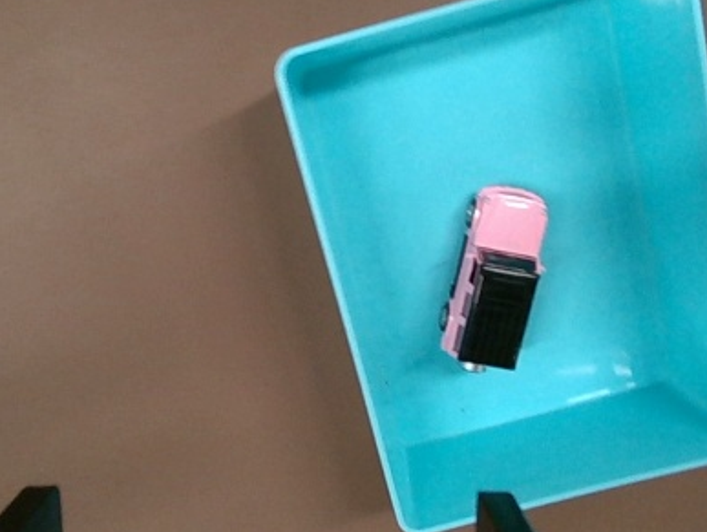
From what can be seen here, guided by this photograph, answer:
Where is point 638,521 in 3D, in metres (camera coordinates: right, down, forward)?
(0.227, 0.204, 0.575)

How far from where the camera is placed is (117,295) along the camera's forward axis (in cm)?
51.9

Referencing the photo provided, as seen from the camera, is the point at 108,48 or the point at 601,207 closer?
the point at 108,48

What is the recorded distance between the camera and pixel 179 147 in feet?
1.636

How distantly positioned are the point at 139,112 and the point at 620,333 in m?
0.389

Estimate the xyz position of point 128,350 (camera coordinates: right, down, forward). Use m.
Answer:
(-0.170, 0.063, 0.528)

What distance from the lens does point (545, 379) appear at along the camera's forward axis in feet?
1.796

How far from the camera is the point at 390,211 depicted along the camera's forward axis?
51.4 cm

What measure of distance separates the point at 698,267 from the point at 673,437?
117mm

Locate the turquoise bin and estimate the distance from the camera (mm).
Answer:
(684, 158), 442 mm

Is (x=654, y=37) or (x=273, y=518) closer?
(x=654, y=37)

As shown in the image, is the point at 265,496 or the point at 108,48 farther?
the point at 265,496

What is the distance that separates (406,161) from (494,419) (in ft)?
0.689

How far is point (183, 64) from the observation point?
1.597 ft

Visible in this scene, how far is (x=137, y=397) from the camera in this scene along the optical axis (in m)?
0.536

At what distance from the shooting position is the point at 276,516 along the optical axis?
1.842 feet

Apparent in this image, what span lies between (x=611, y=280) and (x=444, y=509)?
205 mm

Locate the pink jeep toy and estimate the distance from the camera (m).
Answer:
(495, 280), 0.473 m

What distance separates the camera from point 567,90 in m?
0.498
